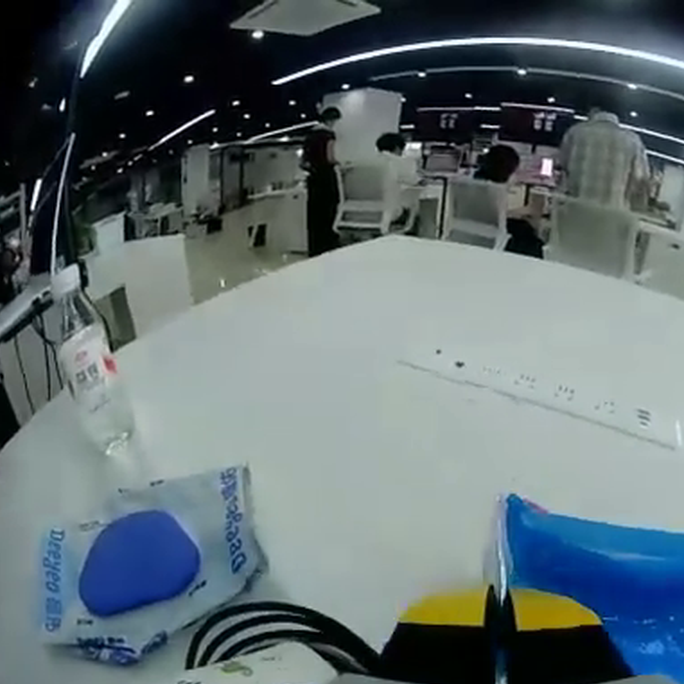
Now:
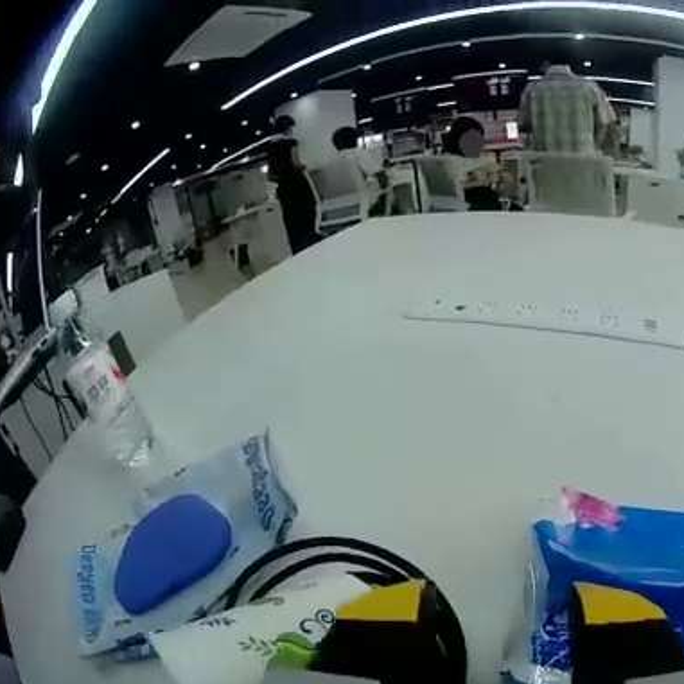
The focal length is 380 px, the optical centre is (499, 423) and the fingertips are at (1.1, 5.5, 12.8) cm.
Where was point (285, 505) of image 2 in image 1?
[256, 557]
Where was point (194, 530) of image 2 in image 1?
[164, 550]
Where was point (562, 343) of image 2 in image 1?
[553, 424]
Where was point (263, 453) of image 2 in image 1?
[240, 491]
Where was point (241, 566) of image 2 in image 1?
[207, 603]
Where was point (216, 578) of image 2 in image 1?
[181, 604]
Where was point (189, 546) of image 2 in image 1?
[157, 565]
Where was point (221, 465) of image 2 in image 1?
[198, 489]
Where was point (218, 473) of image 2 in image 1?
[193, 495]
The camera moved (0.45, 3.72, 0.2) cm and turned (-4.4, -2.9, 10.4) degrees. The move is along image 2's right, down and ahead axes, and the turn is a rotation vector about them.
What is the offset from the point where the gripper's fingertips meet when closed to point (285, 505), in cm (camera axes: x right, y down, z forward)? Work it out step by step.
In image 1: (256, 557)
Lens distortion: too large to triangulate
Depth ≈ 17.6 cm
Right of the camera ≈ -11.4 cm
Down from the camera ≈ 4.3 cm
From the fingertips = (right, down, depth) − fingertips = (-11.4, 4.3, 17.6) − (1.1, 5.5, 12.8) = (-12.5, -1.2, 4.8) cm
Would closing now pinch that exact spot? no
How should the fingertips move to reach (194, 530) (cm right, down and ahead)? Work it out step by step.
In image 1: (164, 550)
Lens distortion: too large to triangulate
Depth ≈ 17.4 cm
Right of the camera ≈ -19.2 cm
Down from the camera ≈ 6.7 cm
From the fingertips = (right, down, depth) − fingertips = (-19.2, 6.7, 17.4) − (1.1, 5.5, 12.8) = (-20.3, 1.2, 4.6) cm
Would closing now pinch that exact spot? no
